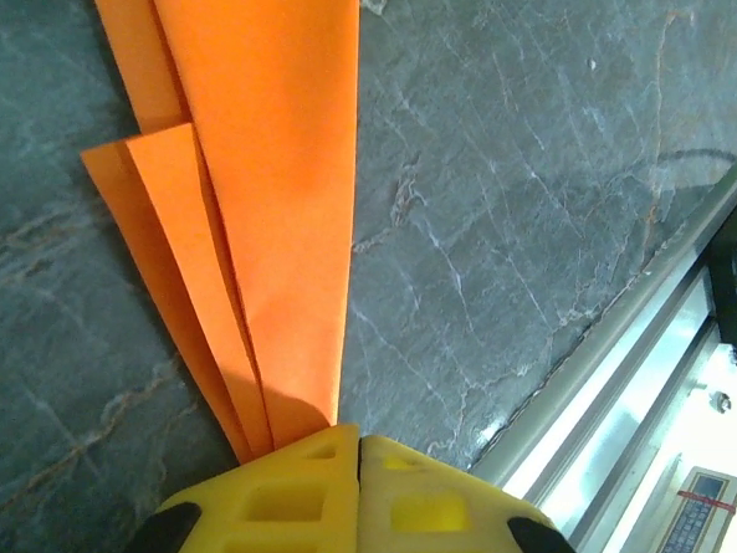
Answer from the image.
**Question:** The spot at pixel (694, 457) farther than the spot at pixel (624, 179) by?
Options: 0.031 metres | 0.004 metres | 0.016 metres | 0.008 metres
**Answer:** 0.031 metres

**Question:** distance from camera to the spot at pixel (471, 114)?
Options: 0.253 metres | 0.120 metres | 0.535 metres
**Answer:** 0.120 metres

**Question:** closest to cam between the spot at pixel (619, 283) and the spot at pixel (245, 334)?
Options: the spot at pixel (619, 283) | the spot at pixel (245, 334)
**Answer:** the spot at pixel (245, 334)

